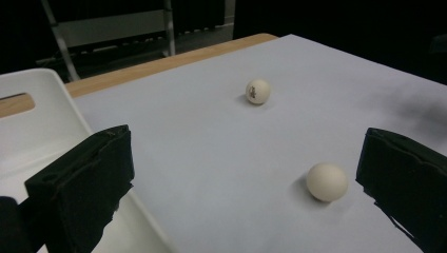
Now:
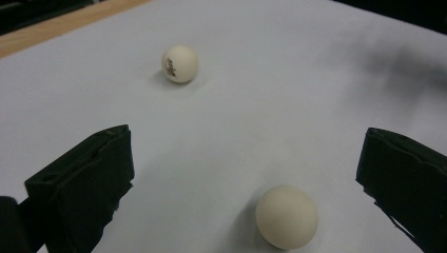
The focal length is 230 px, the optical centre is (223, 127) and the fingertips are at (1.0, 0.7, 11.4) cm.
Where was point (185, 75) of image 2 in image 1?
[260, 98]
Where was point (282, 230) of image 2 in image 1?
[322, 183]
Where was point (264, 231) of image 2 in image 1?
[310, 188]
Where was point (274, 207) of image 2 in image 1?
[318, 170]
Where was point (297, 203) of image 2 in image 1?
[333, 169]
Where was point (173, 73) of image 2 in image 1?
[254, 96]
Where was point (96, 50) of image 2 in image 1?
[201, 77]
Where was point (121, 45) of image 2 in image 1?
[216, 77]
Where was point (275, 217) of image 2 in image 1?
[317, 176]
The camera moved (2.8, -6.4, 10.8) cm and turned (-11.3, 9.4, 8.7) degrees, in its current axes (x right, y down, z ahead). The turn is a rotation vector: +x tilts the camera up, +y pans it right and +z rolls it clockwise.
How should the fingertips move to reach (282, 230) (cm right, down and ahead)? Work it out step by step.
In image 1: (322, 183)
Lens distortion: small
Without the rotation = (322, 183) rotated by (11.3, -9.4, -8.7) degrees = (282, 123)
Parallax in y = 123 - 230 = -107 px
Pixels from centre = 123 - 127 = -4 px
Depth = (focal length × move down - pixels from centre × move ahead) / parallax = (230 × (-6.4) - (-4) × 10.8) / (-107) = (-1472 - (-43.2)) / (-107) = -1428.8 / (-107) = 13.4 cm
Right of the camera = (x - centre x) × depth / focal length = (282 - 223) × 13.4 / 230 = 3.4 cm
Down from the camera = (y - centre y) × depth / focal length = (230 - 127) × 13.4 / 230 = 6.0 cm
From the fingertips = (right, down, depth) - fingertips = (3.4, 6.0, 13.4) - (1.0, 0.7, 11.4) = (2.4, 5.3, 2.0) cm
Would the fingertips close on that exact spot? no
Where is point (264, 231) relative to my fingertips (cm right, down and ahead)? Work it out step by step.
In image 1: (310, 188)
Lens distortion: small
Without the rotation = (310, 188) rotated by (11.3, -9.4, -8.7) degrees = (272, 130)
Parallax in y = 130 - 231 = -101 px
Pixels from centre = 130 - 127 = 3 px
Depth = (focal length × move down - pixels from centre × move ahead) / parallax = (230 × (-6.4) - 3 × 10.8) / (-101) = (-1472 - 32.4) / (-101) = -1504.4 / (-101) = 14.9 cm
Right of the camera = (x - centre x) × depth / focal length = (264 - 223) × 14.9 / 230 = 2.7 cm
Down from the camera = (y - centre y) × depth / focal length = (231 - 127) × 14.9 / 230 = 6.7 cm
From the fingertips = (right, down, depth) - fingertips = (2.7, 6.7, 14.9) - (1.0, 0.7, 11.4) = (1.7, 6.0, 3.5) cm
Would the fingertips close on that exact spot? no
